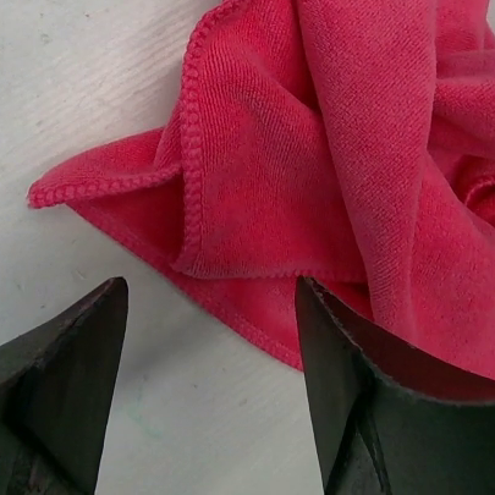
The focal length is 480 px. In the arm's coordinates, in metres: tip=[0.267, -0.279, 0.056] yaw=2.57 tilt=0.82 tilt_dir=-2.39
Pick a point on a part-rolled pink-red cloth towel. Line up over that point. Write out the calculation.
Part-rolled pink-red cloth towel: at (357, 141)
Going straight down, the gripper lands at: (196, 268)
Error right in the picture ≈ 0.048 m
Error up in the picture ≈ 0.046 m
Picture right, in the arm's axes = (cos(yaw), sin(yaw)) = (cos(2.57), sin(2.57)) = (-0.841, 0.541)
Picture up, in the arm's axes = (-sin(yaw), cos(yaw)) = (-0.541, -0.841)
Move = error right × picture right + error up × picture up = 0.048 × (-0.841, 0.541) + 0.046 × (-0.541, -0.841) = (-0.065, -0.013) m
Goal = tip + move = (0.267, -0.279) + (-0.065, -0.013) = (0.202, -0.292) m
Length of the move = √((-0.065)² + (-0.013)²) = 0.066 m
Already lined up (within 0.02 m)? 0.066 ≥ 0.02, so no
